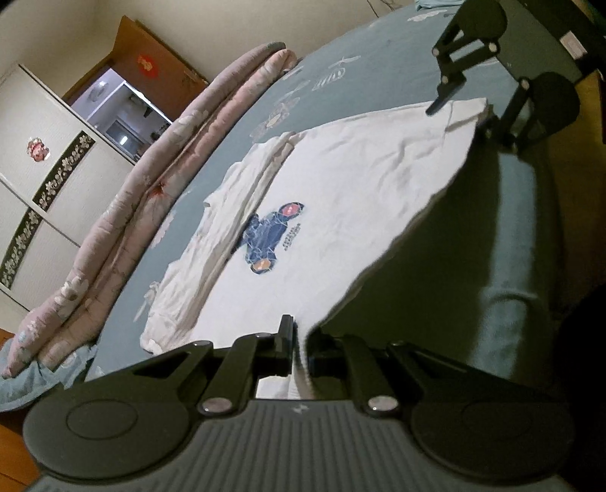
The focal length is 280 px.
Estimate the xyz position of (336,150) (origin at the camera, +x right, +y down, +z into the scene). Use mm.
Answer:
(50, -144, 365)

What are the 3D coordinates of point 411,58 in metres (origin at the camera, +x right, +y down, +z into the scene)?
(0.208, -0.367, 0.400)

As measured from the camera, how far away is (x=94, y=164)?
183.8 cm

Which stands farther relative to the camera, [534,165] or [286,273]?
[286,273]

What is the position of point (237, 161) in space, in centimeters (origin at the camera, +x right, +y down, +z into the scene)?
(-15.6, -23.7, 67.1)

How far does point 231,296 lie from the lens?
0.334 m

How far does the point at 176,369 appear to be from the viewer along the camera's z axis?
0.073 metres

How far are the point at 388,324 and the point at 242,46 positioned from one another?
2.355m

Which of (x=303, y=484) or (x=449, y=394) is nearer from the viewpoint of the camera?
(x=303, y=484)

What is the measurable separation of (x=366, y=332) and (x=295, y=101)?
2.176ft

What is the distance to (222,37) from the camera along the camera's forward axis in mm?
1710

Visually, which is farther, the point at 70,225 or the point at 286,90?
the point at 70,225

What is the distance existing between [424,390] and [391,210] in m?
0.204

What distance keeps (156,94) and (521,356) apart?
11.447ft

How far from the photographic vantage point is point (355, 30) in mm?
879

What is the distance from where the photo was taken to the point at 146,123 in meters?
3.974

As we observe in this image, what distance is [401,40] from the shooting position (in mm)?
490

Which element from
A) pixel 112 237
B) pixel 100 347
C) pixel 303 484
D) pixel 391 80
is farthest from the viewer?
pixel 112 237

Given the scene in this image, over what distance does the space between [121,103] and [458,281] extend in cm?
527.3

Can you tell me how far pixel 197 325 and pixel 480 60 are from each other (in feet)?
1.392

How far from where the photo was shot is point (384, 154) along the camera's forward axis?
293mm

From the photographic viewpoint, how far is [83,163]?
177.5 cm

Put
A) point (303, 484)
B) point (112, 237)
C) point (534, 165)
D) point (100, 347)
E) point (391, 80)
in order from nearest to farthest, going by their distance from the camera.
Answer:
point (303, 484) < point (534, 165) < point (391, 80) < point (100, 347) < point (112, 237)
